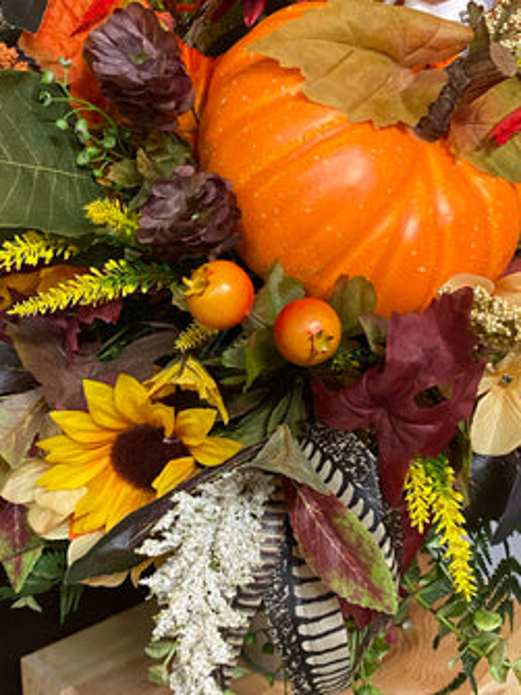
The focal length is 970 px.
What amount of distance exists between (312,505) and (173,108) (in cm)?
26

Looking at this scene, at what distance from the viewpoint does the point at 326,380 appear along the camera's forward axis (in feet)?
2.13

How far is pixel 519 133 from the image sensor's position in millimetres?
611

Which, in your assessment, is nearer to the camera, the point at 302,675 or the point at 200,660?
the point at 200,660

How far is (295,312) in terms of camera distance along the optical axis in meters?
0.56

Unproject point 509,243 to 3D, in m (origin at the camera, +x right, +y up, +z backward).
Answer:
(0.16, 0.07, -0.63)

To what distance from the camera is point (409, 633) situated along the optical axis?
2.99ft

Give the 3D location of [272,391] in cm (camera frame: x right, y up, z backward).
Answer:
(1, -3, -67)

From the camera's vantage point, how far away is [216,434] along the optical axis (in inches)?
25.8

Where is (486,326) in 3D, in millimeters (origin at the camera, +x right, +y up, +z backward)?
(128, 12, -552)

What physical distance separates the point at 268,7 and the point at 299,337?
0.29 m

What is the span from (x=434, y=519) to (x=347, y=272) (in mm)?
178

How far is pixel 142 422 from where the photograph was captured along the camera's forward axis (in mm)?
622

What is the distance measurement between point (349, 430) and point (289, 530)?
9 centimetres

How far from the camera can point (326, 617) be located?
2.13ft

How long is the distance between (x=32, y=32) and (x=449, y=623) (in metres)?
0.51

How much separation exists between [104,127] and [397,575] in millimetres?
358

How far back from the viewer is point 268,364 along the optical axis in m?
0.61

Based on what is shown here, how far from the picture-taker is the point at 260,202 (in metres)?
0.60
